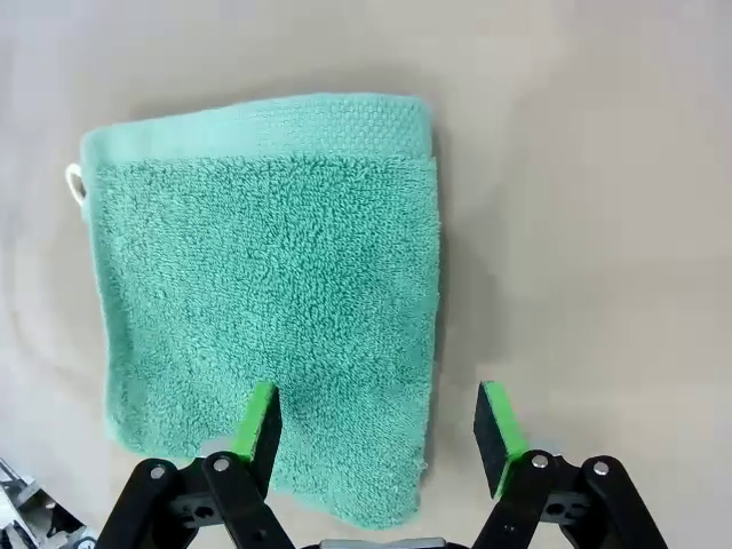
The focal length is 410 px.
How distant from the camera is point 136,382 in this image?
0.174m

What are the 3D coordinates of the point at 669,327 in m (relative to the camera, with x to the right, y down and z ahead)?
(0.118, 0.017, 0.132)

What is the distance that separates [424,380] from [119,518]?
0.107 m

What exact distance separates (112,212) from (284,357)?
9.9 cm

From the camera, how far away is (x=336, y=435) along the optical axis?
0.500 ft

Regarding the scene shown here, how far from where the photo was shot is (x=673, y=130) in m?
0.112

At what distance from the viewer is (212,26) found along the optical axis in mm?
150

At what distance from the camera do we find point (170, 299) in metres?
0.160

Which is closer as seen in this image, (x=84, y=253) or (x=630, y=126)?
(x=630, y=126)

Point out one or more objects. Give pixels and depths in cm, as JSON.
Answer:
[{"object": "towel", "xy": [273, 286], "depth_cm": 14.4}]

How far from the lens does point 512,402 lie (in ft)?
0.526

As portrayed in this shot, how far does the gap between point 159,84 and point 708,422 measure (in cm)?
30.1

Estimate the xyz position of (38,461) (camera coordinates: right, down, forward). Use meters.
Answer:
(-0.429, 0.231, 0.378)

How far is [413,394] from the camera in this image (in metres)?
0.145

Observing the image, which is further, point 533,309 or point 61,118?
point 61,118

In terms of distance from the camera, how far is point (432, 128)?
139mm

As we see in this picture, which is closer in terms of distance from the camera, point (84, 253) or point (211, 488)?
point (211, 488)

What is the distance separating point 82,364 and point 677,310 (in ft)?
1.163
